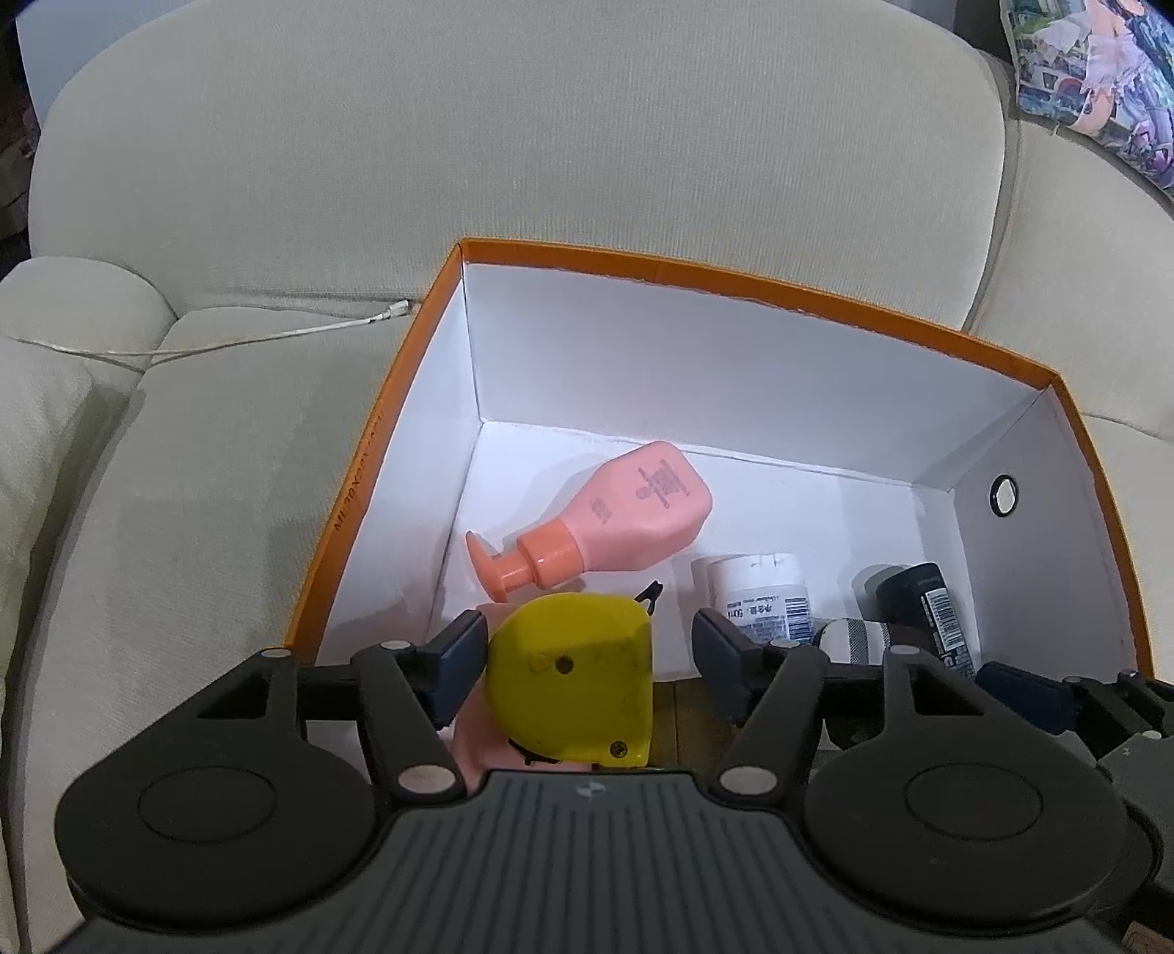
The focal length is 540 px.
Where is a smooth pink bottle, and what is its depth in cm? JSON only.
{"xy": [642, 508], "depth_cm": 22.0}
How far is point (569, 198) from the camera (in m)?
0.332
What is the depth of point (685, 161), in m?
0.314
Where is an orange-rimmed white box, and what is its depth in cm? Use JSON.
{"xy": [850, 435], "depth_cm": 25.9}
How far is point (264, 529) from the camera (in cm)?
24.9
